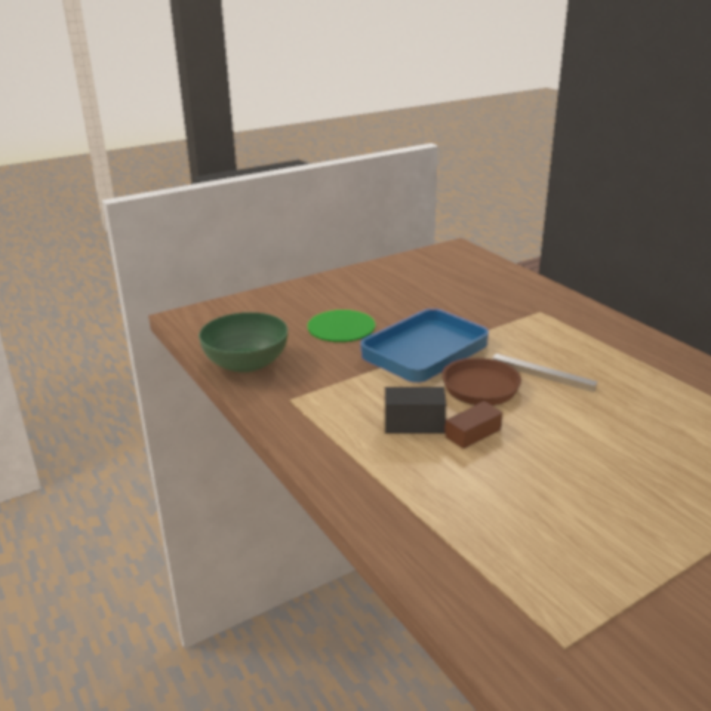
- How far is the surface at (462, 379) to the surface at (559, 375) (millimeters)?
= 115
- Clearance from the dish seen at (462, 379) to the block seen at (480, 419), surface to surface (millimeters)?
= 20
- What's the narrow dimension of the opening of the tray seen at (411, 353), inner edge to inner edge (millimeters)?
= 101
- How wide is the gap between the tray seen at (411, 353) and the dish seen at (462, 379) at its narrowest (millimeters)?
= 9
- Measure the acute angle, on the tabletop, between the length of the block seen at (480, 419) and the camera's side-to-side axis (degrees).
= 37
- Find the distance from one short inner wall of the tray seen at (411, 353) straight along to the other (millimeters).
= 143
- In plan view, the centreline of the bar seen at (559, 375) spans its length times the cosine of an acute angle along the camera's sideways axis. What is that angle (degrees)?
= 33
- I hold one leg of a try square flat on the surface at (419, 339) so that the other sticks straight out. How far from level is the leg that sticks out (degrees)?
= 90
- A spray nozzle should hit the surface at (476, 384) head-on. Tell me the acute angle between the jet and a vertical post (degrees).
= 0
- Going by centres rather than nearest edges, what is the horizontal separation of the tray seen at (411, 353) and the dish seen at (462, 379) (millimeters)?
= 113
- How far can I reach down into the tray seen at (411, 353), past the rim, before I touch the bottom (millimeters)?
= 16
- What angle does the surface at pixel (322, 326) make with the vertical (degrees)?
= 90
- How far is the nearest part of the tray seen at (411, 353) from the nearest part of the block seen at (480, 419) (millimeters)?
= 101
